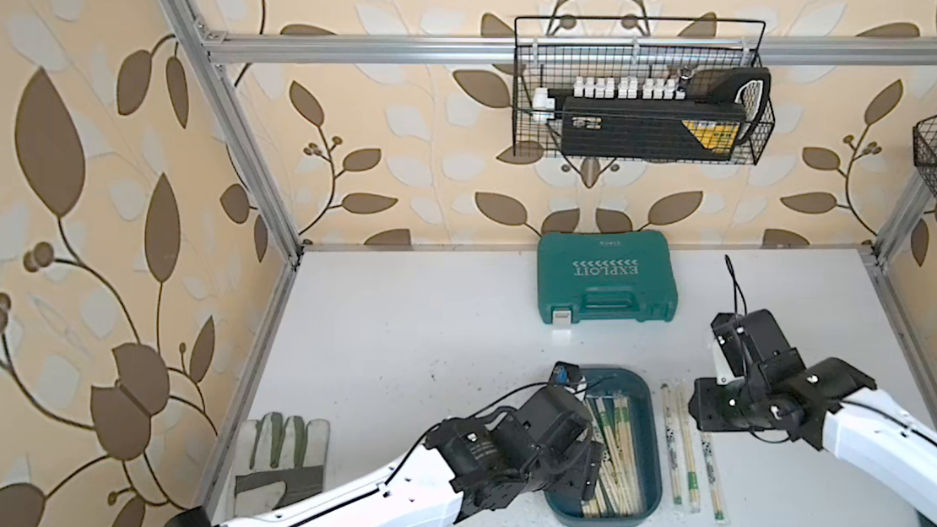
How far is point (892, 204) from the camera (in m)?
1.176
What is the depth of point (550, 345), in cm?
110.9
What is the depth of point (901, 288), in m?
1.234
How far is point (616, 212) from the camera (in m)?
1.201
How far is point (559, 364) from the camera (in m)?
0.733
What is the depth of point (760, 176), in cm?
113.5
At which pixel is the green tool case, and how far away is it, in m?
(583, 275), 1.117 m
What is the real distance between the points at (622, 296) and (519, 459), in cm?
55.7
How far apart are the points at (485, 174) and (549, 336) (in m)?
0.317
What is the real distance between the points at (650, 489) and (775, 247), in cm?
61.4
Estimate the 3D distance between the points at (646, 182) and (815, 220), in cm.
35.2
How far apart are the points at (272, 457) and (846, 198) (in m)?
1.099
